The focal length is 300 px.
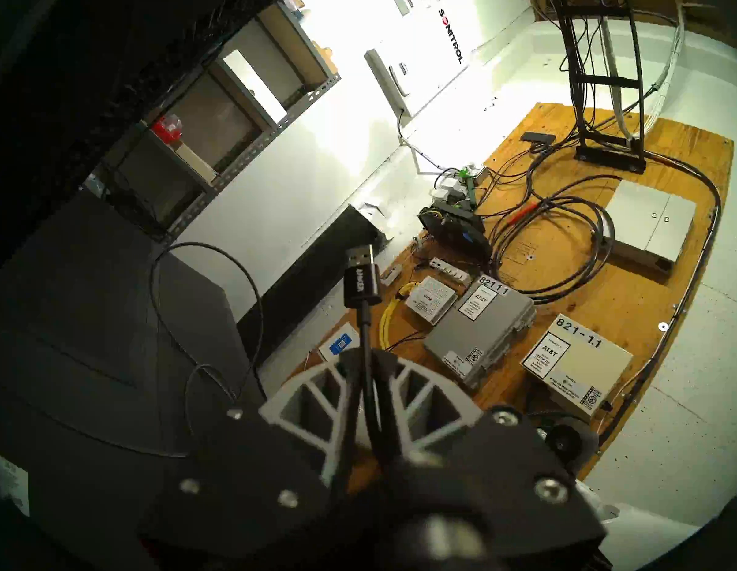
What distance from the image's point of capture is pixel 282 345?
5.818ft

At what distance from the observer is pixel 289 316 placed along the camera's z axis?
1.706m

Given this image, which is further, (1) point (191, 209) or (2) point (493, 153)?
(2) point (493, 153)

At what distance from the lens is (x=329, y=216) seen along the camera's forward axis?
186.2 centimetres

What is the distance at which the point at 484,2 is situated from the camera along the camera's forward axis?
1700 millimetres

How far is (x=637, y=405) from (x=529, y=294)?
51.7 cm

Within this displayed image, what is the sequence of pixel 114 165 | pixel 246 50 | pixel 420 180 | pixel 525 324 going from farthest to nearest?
pixel 420 180, pixel 246 50, pixel 114 165, pixel 525 324

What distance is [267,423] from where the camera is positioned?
7.6 cm

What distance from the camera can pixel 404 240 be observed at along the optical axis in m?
1.724

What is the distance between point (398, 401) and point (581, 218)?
4.658ft

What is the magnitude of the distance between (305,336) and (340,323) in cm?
28.2

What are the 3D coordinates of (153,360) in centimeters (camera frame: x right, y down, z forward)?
(-21.7, 7.7, 27.9)

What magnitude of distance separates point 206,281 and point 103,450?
0.469 meters

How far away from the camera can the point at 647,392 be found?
751 mm

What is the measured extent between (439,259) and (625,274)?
729mm

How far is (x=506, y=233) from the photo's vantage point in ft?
4.352

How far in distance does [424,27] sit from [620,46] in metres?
1.367

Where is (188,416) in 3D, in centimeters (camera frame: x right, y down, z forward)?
(-16.6, 12.1, 25.5)

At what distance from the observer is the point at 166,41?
241 millimetres

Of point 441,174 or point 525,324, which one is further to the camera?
point 441,174

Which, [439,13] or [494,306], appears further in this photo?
[439,13]

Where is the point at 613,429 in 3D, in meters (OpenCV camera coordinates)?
(0.721, 0.430, 0.750)

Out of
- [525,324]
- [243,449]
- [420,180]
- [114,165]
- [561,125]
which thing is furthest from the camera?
[420,180]
